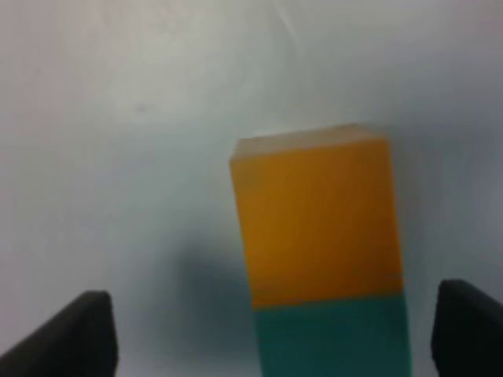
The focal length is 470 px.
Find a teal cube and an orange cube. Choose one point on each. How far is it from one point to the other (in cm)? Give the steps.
Teal cube: pixel (334, 342), depth ≈ 11.4 cm
Orange cube: pixel (318, 220), depth ≈ 11.0 cm
Difference in the image plane ≈ 3.0 cm
Depth difference = 11.4 − 11.0 = 0.4 cm
Distance = √(difference in the image plane² + depth difference²) = √(3.0² + 0.4²) = 3.0 cm
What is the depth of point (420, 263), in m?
0.160
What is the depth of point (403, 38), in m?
0.147
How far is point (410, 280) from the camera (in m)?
0.162
